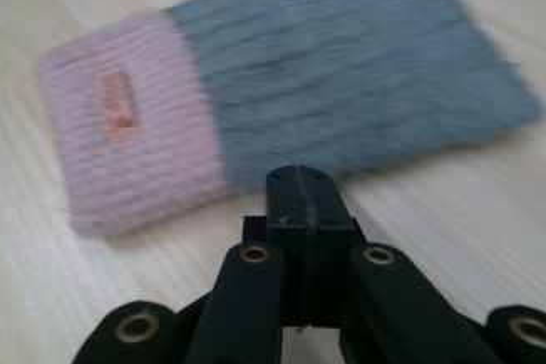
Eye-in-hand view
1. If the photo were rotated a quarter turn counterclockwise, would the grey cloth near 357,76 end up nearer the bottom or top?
top
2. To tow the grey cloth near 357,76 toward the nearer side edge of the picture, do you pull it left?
no
